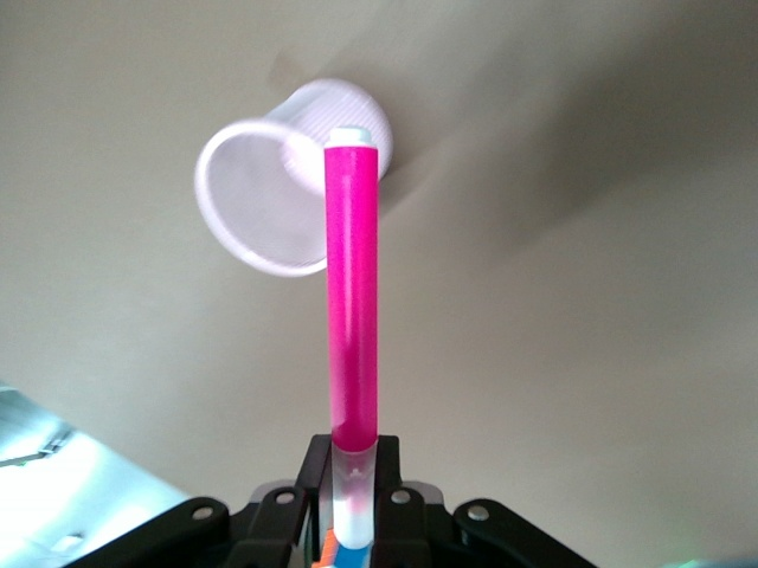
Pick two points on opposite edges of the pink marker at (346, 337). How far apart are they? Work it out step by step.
Physical size ≈ 1.4 cm
Endpoints: (329, 337), (376, 337)
Size in the image = 376 − 329 = 47 px
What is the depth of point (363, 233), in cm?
13.0
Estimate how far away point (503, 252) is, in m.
0.33
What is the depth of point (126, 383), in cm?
58.3
